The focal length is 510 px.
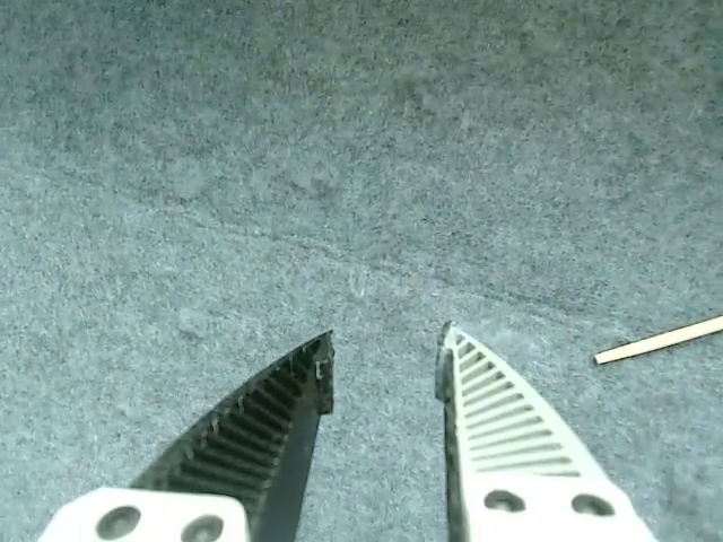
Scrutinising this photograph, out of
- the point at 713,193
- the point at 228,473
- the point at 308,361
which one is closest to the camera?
the point at 228,473

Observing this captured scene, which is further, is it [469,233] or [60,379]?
[60,379]

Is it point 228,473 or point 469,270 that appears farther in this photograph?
point 469,270

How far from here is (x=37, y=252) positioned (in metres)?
0.305

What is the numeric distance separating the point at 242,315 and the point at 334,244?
65 mm

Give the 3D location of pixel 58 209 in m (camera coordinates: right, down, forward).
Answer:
(-0.179, -0.036, 0.302)

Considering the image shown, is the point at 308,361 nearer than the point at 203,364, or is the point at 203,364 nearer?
the point at 308,361

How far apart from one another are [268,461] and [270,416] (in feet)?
0.041

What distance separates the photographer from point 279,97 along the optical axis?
273 millimetres

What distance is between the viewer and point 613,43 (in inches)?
9.37

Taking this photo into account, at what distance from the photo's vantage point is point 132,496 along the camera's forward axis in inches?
2.97

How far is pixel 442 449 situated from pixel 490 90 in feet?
0.584

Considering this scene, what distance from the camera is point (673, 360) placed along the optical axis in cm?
23.1

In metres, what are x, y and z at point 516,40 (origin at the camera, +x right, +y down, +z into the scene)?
(0.075, -0.112, 0.247)

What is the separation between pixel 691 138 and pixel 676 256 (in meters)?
0.054

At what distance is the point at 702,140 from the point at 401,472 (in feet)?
0.690

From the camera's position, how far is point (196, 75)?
0.283 m

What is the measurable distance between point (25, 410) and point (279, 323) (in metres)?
0.171

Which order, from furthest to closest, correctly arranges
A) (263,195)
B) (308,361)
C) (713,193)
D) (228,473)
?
(263,195) → (713,193) → (308,361) → (228,473)

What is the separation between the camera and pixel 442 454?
0.253m

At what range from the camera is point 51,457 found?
302mm

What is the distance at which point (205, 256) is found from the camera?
282 millimetres

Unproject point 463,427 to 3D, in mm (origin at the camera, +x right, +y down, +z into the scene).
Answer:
(19, 29, 95)
